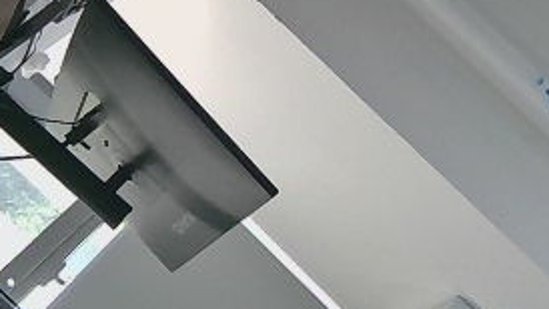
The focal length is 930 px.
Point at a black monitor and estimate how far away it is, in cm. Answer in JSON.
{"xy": [123, 135], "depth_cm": 123.8}
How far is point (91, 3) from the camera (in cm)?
108.7
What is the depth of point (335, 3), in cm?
255.1
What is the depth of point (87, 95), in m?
1.25
